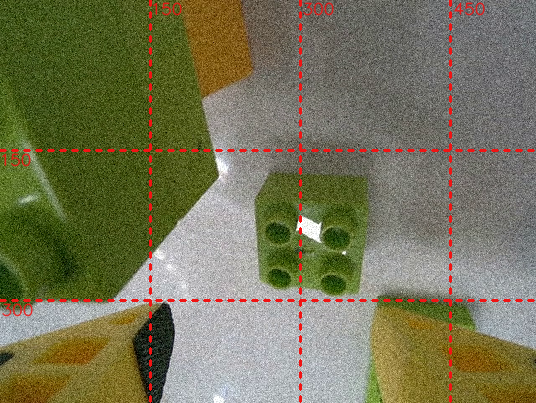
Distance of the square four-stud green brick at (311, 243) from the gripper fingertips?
2.5 cm
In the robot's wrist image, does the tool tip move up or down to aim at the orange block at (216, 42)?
up
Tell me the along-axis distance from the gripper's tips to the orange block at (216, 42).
1.9 cm
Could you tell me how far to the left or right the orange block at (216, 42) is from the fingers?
left: 1.4 cm
